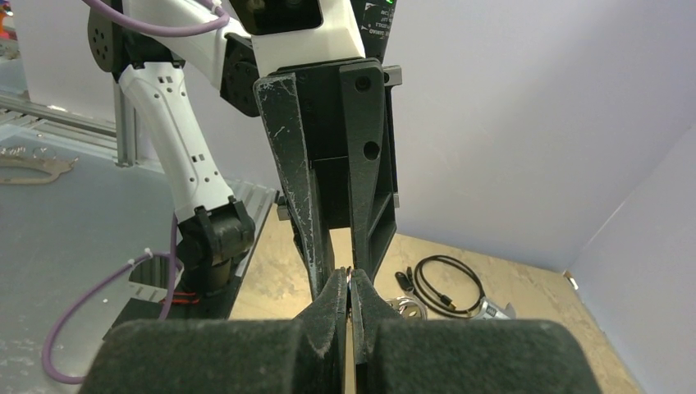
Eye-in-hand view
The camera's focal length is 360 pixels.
> does the camera sit more than 180 cm from the spot at (573, 257)
no
> What's the length of the vector from the spot at (373, 41) to the spot at (573, 257)?
They're about 85.6 cm apart.
> Which would the camera see as farther away: the spot at (573, 266) or the spot at (185, 185)?
The spot at (573, 266) is farther.
